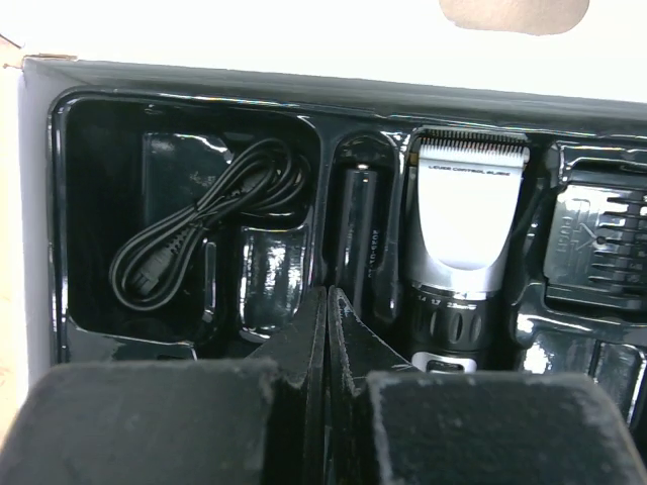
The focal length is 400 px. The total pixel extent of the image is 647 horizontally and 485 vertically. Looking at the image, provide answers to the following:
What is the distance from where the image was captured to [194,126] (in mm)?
173

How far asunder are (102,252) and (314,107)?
116 mm

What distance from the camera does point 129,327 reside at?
17.0cm

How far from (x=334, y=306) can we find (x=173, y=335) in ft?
0.278

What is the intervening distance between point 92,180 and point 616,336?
21.2 cm

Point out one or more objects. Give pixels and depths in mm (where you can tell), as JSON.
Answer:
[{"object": "coiled black cord", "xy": [153, 271]}, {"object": "black-and-silver hair clipper", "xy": [462, 235], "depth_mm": 147}, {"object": "black comb attachment", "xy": [602, 243], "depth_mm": 139}]

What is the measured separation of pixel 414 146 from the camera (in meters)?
0.142

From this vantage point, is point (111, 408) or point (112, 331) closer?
point (111, 408)

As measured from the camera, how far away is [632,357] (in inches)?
5.53

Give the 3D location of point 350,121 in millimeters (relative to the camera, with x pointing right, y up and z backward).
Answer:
(6, 44, -138)

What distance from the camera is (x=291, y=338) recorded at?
93mm

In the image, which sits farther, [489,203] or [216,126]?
[216,126]

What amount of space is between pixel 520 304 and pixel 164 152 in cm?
16.9

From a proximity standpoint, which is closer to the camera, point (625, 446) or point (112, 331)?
point (625, 446)

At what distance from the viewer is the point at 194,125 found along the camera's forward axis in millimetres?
171

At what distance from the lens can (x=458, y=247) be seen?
0.147 meters

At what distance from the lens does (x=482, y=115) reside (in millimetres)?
138

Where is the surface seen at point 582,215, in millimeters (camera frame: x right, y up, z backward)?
(89, 12, -139)
